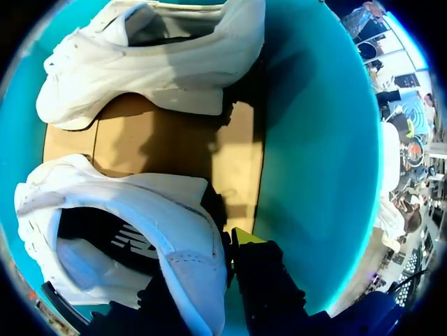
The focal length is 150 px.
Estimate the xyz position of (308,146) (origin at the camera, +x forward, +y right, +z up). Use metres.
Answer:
(0.096, 0.064, 0.019)

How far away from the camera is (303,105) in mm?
101

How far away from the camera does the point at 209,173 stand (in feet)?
0.521

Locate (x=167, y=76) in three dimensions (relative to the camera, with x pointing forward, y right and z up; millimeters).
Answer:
(87, -40, 69)

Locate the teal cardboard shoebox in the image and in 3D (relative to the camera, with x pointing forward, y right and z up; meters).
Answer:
[314, 155], at (0.088, 0.064, 0.011)

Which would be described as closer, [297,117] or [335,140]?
[335,140]

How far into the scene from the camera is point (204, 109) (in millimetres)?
142

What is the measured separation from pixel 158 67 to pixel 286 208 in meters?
0.146

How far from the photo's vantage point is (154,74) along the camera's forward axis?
0.267 ft

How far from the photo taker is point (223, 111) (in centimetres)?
15.9

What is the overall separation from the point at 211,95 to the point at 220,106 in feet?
0.067

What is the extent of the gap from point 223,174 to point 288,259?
0.108 m

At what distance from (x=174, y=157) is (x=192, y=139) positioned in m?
0.026

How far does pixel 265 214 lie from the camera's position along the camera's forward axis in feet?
0.490

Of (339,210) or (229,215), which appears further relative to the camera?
(229,215)

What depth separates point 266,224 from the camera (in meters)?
0.145

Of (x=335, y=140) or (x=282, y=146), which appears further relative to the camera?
(x=282, y=146)

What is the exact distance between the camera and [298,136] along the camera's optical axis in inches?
4.30
